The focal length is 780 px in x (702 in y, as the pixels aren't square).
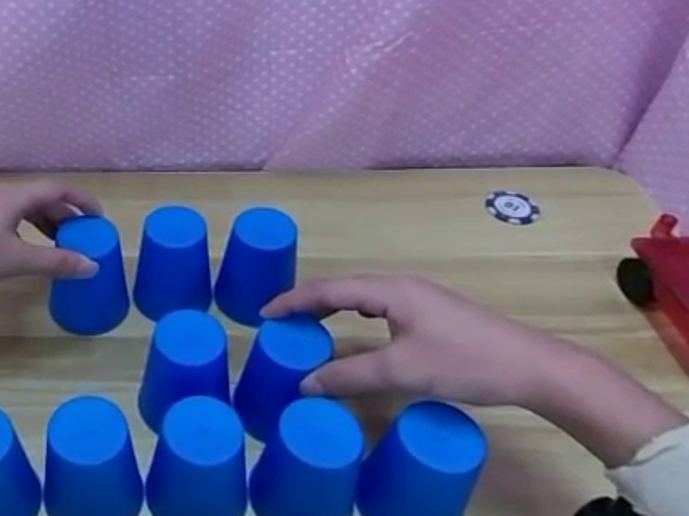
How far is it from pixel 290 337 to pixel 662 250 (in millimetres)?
304

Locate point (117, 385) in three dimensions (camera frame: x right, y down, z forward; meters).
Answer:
(-0.149, 0.099, 0.533)

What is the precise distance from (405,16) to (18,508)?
0.45m

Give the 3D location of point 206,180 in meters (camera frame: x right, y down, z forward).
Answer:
(-0.116, -0.073, 0.696)

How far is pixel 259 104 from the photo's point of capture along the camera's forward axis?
0.66 meters

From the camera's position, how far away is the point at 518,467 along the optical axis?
0.56m

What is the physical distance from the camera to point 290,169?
720 millimetres

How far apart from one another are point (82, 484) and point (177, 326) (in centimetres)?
10.9

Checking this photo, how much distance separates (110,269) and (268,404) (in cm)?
14.3

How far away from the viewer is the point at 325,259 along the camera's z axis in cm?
63.4

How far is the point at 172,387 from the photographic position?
475 millimetres

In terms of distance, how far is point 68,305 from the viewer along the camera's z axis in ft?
1.80

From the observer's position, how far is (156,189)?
67.4cm

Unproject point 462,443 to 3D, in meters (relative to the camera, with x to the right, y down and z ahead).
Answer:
(0.055, 0.103, 0.469)

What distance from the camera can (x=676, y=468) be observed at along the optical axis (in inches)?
16.21

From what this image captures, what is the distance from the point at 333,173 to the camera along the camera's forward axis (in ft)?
2.40
